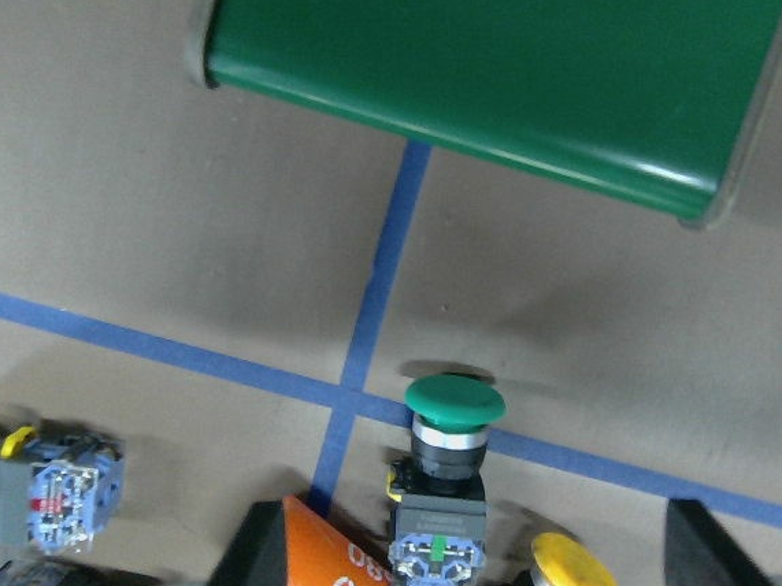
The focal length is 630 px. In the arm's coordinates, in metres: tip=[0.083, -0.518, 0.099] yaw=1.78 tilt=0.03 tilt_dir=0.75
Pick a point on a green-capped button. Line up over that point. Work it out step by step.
Green-capped button: pixel (455, 403)
Where the gripper would land: (460, 416)
Offset right in the image ≈ -0.002 m
Offset up in the image ≈ 0.005 m
Image right, in the arm's axes = (cos(yaw), sin(yaw)) = (cos(1.78), sin(1.78)) = (-0.208, 0.978)
Image up, in the arm's axes = (-sin(yaw), cos(yaw)) = (-0.978, -0.208)
Move = offset right · image right + offset up · image up = -0.002 · (-0.208, 0.978) + 0.005 · (-0.978, -0.208) = (-0.004, -0.003) m
New position = tip + move = (0.083, -0.518) + (-0.004, -0.003) = (0.079, -0.521) m
Distance to move = √((-0.004)² + (-0.003)²) = 0.005 m
Already lined up (within 0.02 m)? 0.005 < 0.02, so yes
